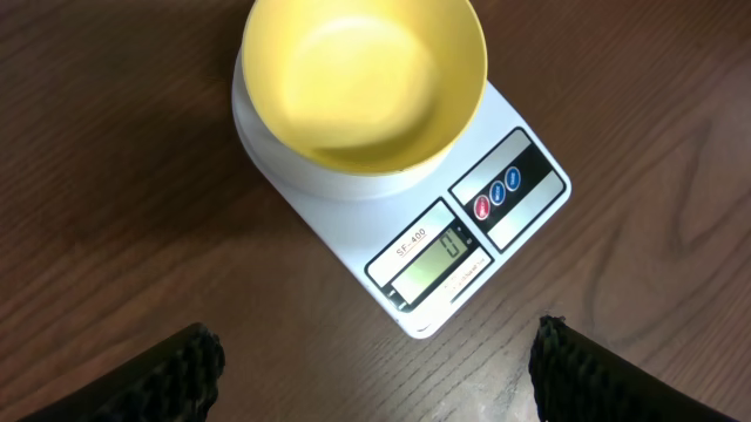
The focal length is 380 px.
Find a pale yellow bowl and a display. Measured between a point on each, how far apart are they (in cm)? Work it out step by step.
Pale yellow bowl: pixel (366, 68), depth ≈ 23.0 cm
Display: pixel (447, 250), depth ≈ 24.3 cm
Difference across the image ≈ 12.2 cm
Depth difference = 24.3 - 23.0 = 1.3 cm
Total distance = sqrt(difference across the image^2 + depth difference^2) = sqrt(12.2^2 + 1.3^2) = 12.3 cm
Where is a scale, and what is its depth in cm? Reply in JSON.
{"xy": [424, 240], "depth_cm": 24.0}
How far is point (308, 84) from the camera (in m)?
0.224
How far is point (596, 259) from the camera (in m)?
0.272
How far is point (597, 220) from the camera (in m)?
0.276
